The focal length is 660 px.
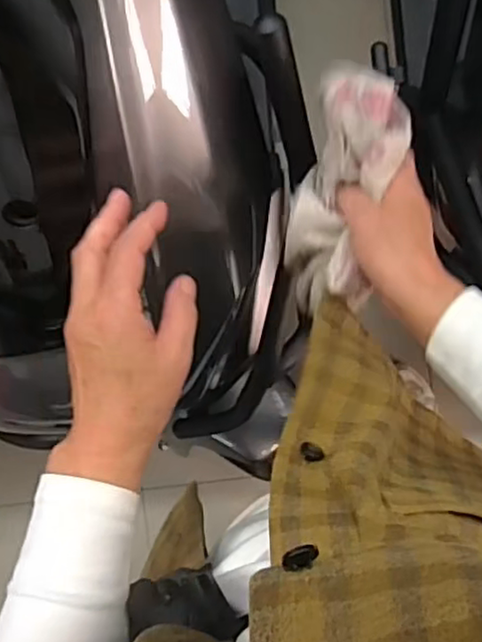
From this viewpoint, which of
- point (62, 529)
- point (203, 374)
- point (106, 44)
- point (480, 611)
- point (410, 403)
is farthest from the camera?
point (203, 374)

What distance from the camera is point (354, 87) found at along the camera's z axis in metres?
0.472

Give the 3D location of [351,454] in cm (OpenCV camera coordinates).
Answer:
(6.7, 8.2, 38.7)

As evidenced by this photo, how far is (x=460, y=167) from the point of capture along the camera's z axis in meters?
0.629

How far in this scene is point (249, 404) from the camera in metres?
0.700

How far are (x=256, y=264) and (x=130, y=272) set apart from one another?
0.808 ft

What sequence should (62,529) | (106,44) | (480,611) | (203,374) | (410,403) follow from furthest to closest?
(203,374) → (410,403) → (106,44) → (62,529) → (480,611)

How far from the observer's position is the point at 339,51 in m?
1.535

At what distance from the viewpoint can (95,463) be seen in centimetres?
37.6

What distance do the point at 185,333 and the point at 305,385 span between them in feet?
0.295

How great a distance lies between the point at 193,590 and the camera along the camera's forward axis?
0.324 m

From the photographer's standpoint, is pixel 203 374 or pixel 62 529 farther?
pixel 203 374

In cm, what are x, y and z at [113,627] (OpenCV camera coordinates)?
(-7.1, 17.4, 36.2)

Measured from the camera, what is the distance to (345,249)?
1.552 ft

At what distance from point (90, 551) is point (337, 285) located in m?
0.244

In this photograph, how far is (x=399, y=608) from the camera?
0.224 metres

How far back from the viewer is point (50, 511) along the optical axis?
1.241ft

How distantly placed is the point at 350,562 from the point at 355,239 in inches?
10.35

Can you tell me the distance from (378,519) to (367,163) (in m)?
0.247

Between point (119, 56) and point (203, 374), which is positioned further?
point (203, 374)

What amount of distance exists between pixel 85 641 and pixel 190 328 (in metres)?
0.188

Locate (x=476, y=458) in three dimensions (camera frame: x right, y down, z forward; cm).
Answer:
(19.2, 11.3, 51.0)

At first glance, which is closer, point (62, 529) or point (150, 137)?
point (62, 529)
